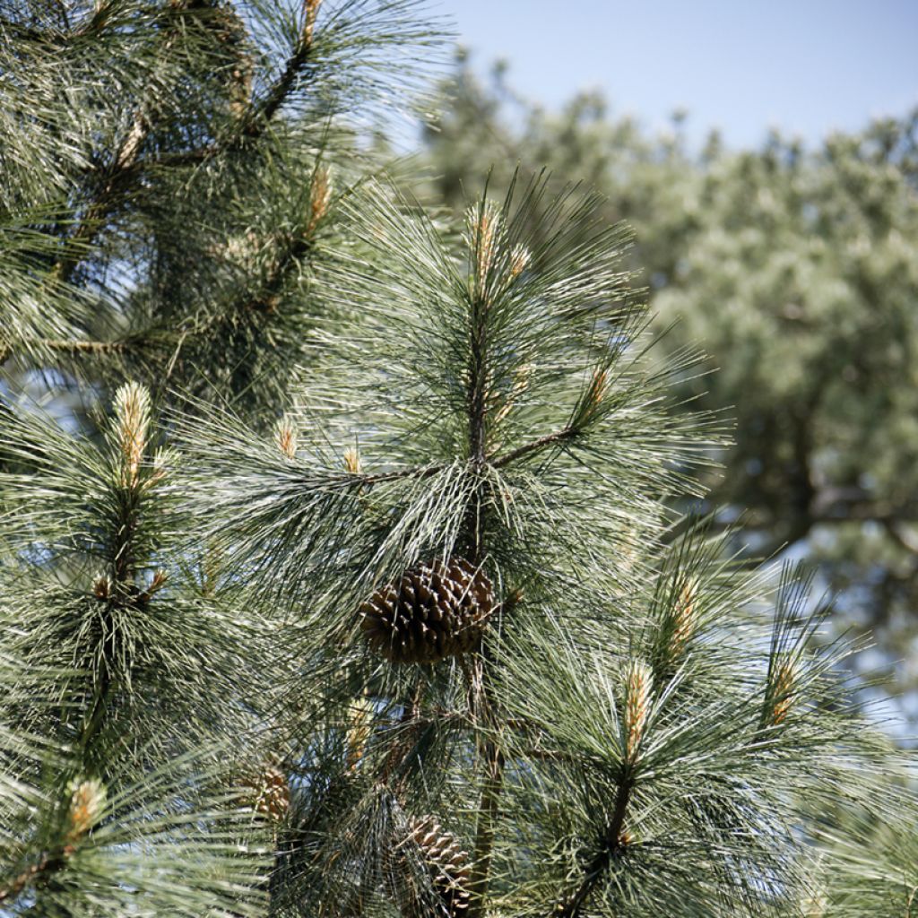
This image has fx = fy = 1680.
The straight-line distance between the pine cone at pixel (428,612) and the small immature cone at pixel (132,428) is 1.0 ft.
In actual size, the bigger of the pine cone at pixel (428,612) and the small immature cone at pixel (132,428) is the pine cone.
